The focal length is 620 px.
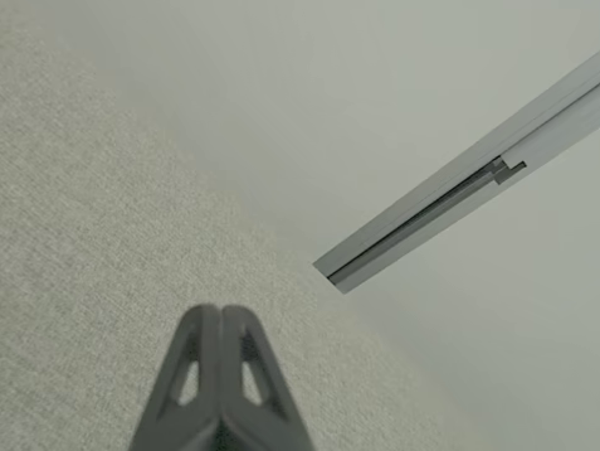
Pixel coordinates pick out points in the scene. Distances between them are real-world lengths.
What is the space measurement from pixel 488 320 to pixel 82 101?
0.630 metres

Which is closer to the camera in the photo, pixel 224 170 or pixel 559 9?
pixel 559 9

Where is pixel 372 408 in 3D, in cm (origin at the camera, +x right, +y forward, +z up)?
(4.3, 36.1, -10.8)

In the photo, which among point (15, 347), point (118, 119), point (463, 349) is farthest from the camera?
point (463, 349)

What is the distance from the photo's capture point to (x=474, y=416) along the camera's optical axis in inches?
35.12

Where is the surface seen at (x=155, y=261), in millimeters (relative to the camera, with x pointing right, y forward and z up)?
(-68, 284, -17)

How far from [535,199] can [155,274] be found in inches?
22.55

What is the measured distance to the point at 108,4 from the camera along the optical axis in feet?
2.166

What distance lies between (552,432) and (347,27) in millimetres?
636

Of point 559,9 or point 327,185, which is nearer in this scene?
point 559,9

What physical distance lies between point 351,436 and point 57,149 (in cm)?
20.7

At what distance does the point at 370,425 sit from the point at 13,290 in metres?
0.217

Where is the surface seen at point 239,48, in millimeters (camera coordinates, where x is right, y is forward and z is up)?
(-66, 675, 189)

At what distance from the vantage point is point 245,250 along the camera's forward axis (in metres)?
0.375

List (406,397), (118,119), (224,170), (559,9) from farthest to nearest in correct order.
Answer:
(224,170)
(559,9)
(406,397)
(118,119)

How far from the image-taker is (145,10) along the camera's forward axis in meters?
0.662

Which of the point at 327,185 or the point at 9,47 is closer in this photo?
the point at 9,47

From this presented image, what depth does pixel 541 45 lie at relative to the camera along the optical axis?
66.1 cm

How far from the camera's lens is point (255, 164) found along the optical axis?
2.410ft

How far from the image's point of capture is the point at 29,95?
0.299 meters

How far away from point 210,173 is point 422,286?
1.497 feet

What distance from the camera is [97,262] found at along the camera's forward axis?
0.825ft

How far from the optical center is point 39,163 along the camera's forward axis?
26.7 centimetres
